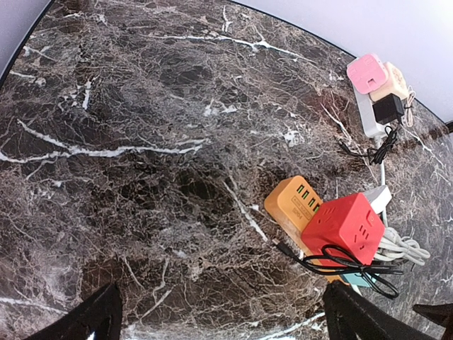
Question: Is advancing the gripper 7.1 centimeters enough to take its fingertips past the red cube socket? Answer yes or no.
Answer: no

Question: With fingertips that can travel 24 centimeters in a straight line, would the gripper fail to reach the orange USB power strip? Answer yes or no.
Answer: no

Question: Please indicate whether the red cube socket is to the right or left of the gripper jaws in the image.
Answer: right

